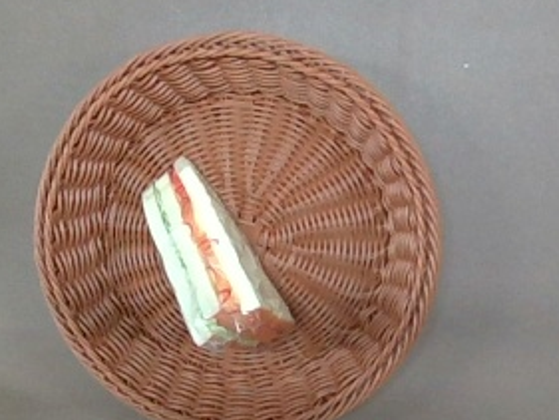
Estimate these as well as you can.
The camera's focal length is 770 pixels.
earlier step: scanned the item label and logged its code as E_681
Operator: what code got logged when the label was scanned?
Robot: the code logged was E_681.
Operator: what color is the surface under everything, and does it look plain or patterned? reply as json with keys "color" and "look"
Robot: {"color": "grey", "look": "plain"}
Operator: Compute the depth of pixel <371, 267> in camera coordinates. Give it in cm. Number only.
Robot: 58.8
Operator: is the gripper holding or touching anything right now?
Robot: no gripper is visible in the photo, and nothing is seen being held.
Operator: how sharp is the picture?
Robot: a bit soft and low-res
